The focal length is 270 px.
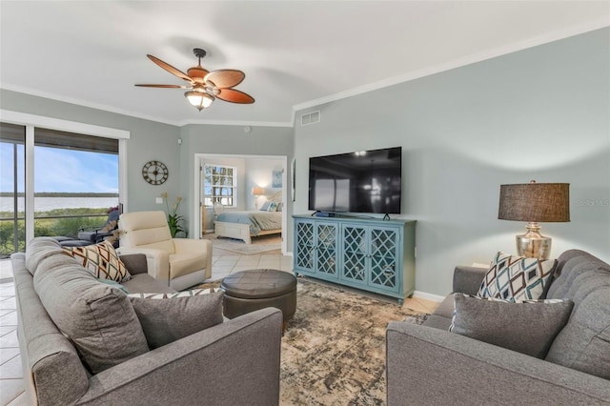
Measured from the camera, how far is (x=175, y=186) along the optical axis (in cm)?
529

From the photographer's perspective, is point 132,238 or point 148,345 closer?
point 148,345

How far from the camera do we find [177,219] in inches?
205

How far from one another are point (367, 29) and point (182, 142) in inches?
167

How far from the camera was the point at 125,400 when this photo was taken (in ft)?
2.52

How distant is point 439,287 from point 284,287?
187 centimetres

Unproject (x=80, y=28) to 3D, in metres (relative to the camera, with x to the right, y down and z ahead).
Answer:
(-1.94, -1.52, 2.31)

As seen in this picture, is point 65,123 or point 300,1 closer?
point 300,1

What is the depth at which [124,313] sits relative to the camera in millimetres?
895

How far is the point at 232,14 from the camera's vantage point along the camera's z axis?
2.10 meters

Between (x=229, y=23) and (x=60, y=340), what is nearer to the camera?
(x=60, y=340)

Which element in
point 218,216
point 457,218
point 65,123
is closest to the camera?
point 457,218

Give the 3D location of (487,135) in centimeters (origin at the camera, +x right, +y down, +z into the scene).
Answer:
(184, -68, 268)

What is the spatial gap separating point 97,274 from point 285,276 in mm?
1436

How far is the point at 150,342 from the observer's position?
1.02 meters

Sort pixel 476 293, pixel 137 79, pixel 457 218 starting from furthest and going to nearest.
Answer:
pixel 137 79, pixel 457 218, pixel 476 293

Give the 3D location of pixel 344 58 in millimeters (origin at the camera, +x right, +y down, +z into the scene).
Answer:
(411, -1501, 2768)

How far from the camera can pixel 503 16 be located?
2141 mm

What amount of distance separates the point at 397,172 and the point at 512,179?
1.06 metres

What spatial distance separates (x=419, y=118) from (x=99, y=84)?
4.10 m

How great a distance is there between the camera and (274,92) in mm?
3701

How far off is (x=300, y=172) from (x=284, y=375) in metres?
2.99

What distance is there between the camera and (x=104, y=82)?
3.46 metres
